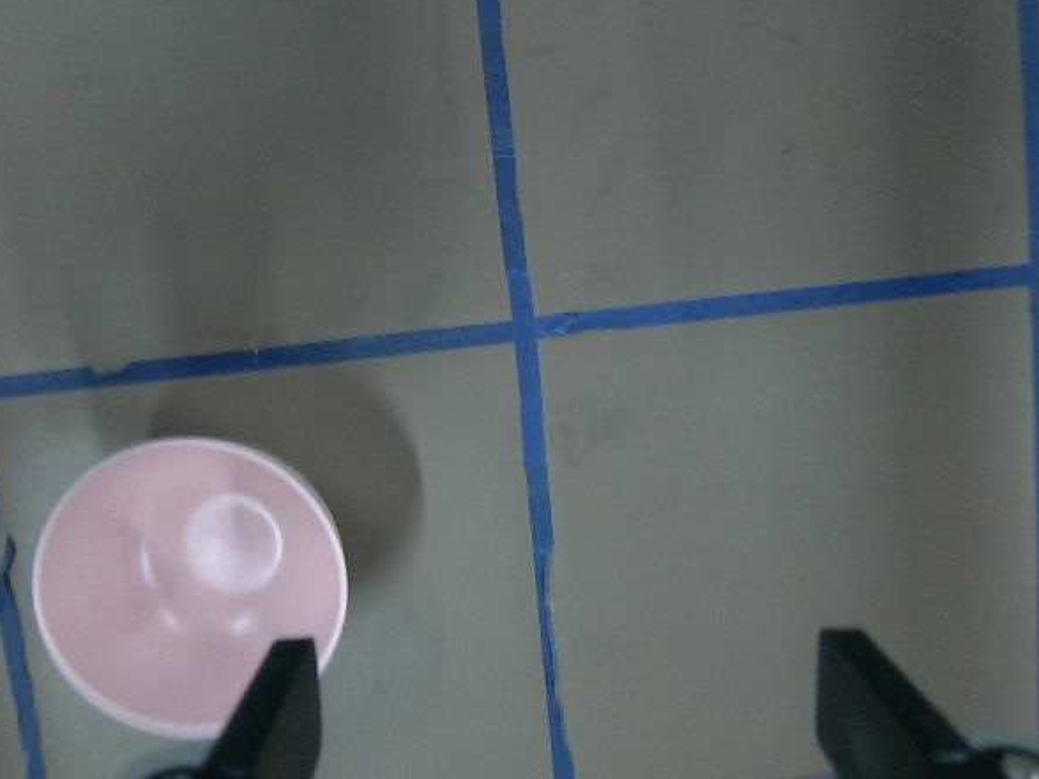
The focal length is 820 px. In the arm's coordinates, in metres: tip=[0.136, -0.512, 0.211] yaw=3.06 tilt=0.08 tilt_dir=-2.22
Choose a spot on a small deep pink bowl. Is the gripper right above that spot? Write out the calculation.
Small deep pink bowl: at (189, 553)
Going straight down, the gripper lands at: (513, 471)
Offset right in the image: about -0.145 m
Offset up in the image: about -0.033 m
Image right, in the arm's axes = (cos(yaw), sin(yaw)) = (cos(3.06), sin(3.06)) = (-0.997, 0.082)
Image up, in the arm's axes = (-sin(yaw), cos(yaw)) = (-0.082, -0.997)
Move = offset right * image right + offset up * image up = -0.145 * (-0.997, 0.082) + (-0.033) * (-0.082, -0.997) = (0.147, 0.021) m
Target = tip + move = (0.136, -0.512) + (0.147, 0.021) = (0.283, -0.491) m
Distance to move = sqrt(0.147^2 + 0.021^2) = 0.148 m
Lined up (within 0.02 m)? 0.148 >= 0.02, so no
